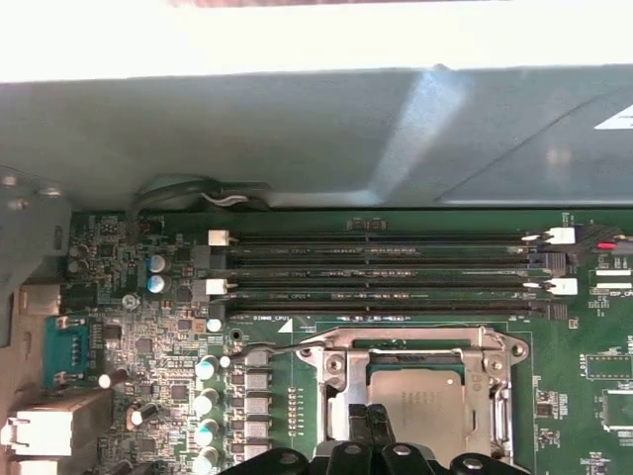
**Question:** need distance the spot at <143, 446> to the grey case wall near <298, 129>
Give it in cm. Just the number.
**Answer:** 16.3

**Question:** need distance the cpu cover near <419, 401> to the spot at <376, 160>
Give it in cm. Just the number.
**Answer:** 10.7

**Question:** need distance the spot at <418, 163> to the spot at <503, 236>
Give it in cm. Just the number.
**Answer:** 8.8

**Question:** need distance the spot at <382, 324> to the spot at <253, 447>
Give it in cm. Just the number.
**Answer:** 7.7

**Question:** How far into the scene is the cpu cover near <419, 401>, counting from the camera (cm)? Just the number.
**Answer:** 16.6

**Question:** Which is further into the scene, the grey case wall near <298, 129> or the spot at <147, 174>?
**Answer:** spot at <147, 174>

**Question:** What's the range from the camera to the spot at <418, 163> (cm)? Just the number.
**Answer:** 10.8

